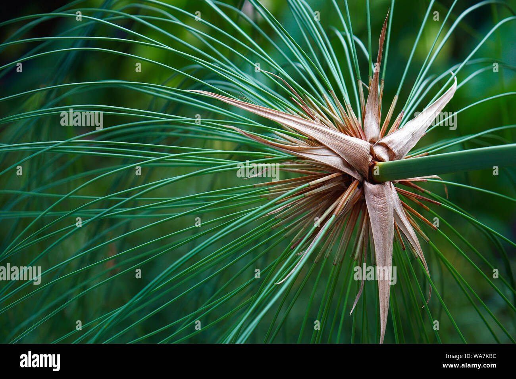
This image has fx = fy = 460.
> Need the brown papery leaf @ (x=312, y=131)'s length.
Around 100 millimeters
> Give me the depth of the brown papery leaf @ (x=312, y=131).
Around 237 millimeters
